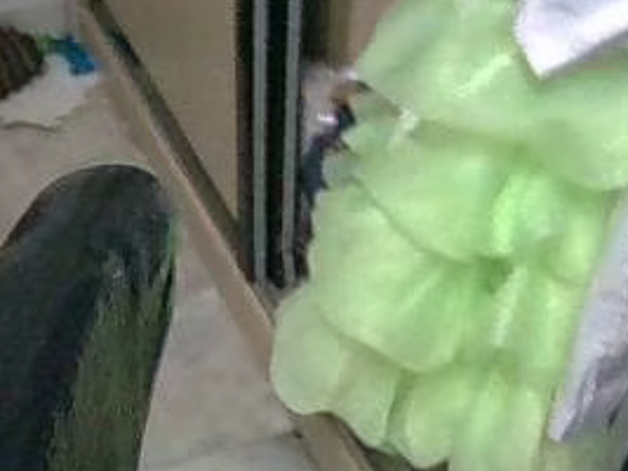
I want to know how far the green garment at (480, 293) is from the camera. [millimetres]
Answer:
From the viewpoint of this photo, the green garment at (480, 293) is 679 mm away.
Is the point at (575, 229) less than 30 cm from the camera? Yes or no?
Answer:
No.
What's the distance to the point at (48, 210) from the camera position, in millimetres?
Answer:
The point at (48, 210) sits 87 mm from the camera.
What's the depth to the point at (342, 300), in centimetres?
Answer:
The camera sees the point at (342, 300) at a depth of 70.8 cm.
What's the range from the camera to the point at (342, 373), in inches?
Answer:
The distance between the lens and the point at (342, 373) is 29.5 in.
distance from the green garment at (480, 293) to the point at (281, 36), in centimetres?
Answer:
The real-world distance between the green garment at (480, 293) and the point at (281, 36) is approximately 37.9 cm.
